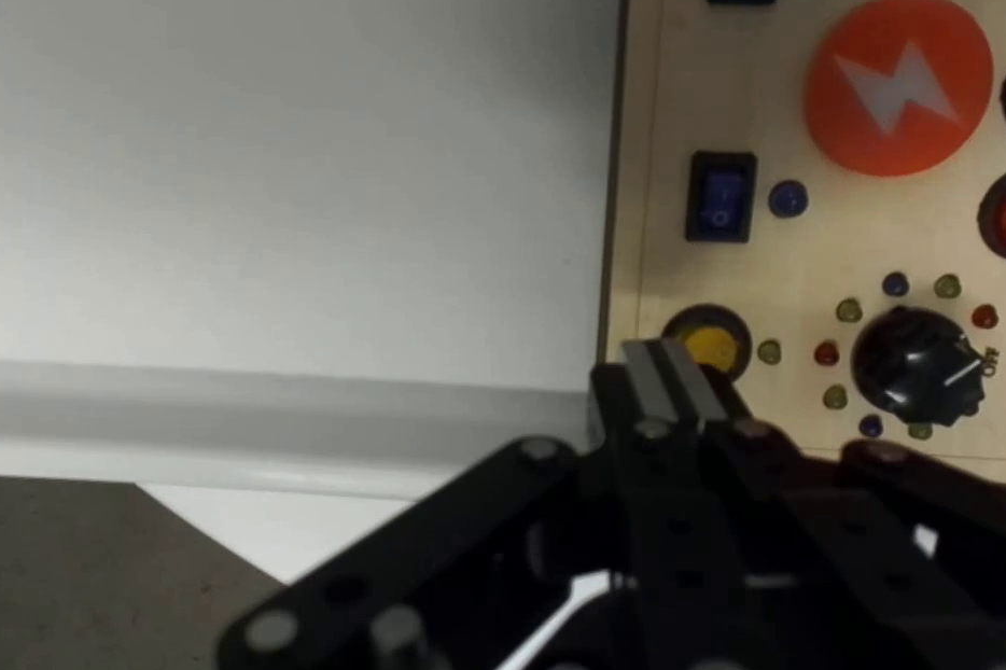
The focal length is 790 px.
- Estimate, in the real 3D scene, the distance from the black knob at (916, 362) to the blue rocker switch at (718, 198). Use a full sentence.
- The actual distance between the black knob at (916, 362) and the blue rocker switch at (718, 198) is close to 6.1 centimetres.
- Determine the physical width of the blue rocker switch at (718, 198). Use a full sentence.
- The breadth of the blue rocker switch at (718, 198) is about 1.6 centimetres.
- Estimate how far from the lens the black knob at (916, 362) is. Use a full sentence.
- The black knob at (916, 362) sits 18.8 centimetres from the camera.
